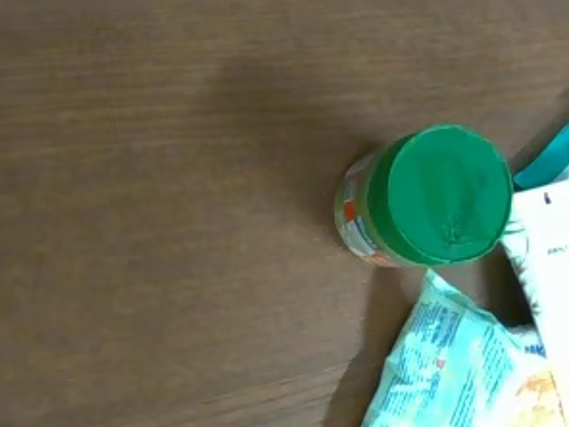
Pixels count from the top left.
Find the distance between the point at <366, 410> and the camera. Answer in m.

0.362

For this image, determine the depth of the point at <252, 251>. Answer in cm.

35.8

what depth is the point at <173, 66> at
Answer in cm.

36.0

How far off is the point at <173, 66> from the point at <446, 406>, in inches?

9.6

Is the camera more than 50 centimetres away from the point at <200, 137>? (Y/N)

N.

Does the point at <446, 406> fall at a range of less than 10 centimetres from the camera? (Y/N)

N.

